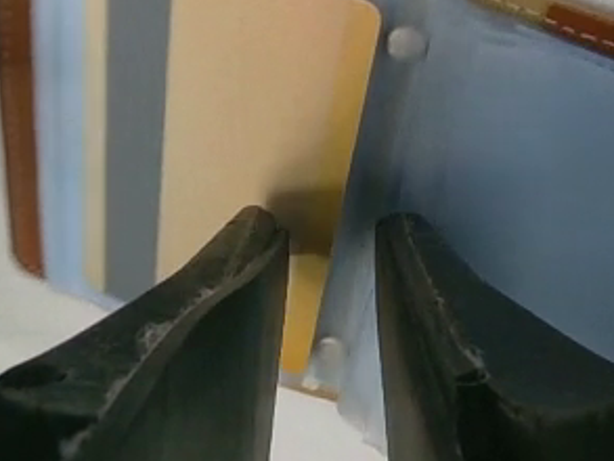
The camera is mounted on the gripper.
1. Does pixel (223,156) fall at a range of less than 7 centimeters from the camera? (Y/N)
N
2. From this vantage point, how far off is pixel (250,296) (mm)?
103 millimeters
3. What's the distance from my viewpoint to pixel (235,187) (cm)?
16.0 centimeters
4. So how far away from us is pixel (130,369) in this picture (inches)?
3.0 inches
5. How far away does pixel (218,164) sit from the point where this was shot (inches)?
6.2 inches
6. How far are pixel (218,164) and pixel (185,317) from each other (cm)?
7.0 centimeters
